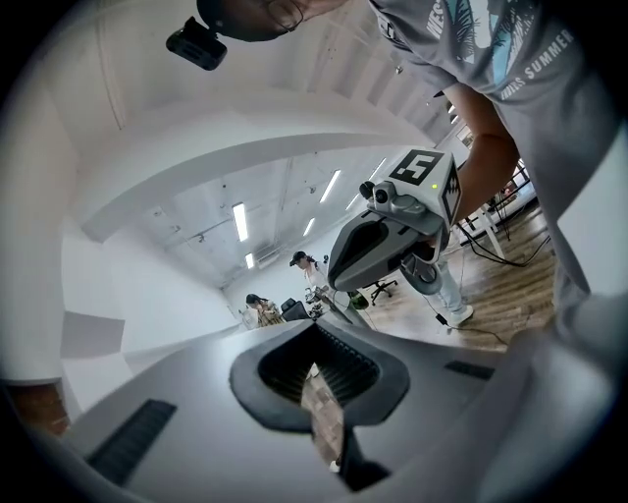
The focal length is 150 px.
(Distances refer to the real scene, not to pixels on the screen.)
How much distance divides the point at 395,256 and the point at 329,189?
4276mm

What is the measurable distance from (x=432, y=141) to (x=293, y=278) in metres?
6.99

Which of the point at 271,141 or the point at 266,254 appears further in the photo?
the point at 266,254

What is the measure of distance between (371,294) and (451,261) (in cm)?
166.1

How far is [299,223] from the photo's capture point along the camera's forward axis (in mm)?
5271

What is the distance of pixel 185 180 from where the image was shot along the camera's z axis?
708mm

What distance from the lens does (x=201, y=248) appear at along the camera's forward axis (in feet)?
9.15

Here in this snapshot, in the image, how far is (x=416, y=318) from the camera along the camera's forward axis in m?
1.63

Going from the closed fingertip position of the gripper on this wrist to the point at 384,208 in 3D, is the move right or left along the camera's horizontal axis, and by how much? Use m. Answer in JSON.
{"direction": "right", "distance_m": 0.076}

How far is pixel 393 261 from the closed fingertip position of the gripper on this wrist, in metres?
0.09

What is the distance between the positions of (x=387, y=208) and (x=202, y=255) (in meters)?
3.91

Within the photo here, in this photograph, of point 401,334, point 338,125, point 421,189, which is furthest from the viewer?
point 401,334

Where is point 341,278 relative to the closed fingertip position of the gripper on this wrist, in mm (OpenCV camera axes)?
(20, -24, 34)

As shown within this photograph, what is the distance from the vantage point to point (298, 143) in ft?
3.64

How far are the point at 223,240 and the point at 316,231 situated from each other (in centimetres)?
390.5

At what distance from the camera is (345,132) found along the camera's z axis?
1.36 meters

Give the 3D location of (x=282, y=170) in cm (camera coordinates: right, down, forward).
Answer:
(-64.8, -158.0, 277.9)

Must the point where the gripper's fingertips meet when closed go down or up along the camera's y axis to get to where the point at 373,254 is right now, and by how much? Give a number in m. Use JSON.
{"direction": "up", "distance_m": 0.047}

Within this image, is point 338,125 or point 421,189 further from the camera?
point 338,125

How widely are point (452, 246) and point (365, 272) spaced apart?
305.8 centimetres

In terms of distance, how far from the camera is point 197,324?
1683 millimetres

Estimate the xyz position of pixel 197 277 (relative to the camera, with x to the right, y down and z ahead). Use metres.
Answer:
(-2.896, 0.727, 3.118)

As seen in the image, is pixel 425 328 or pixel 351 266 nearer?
pixel 351 266

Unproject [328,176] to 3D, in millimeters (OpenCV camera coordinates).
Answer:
(400, -2051, 3977)

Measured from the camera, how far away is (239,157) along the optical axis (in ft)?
2.86

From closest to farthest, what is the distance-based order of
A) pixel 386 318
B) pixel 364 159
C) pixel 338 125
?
pixel 338 125, pixel 386 318, pixel 364 159

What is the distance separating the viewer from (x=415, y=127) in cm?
349.7
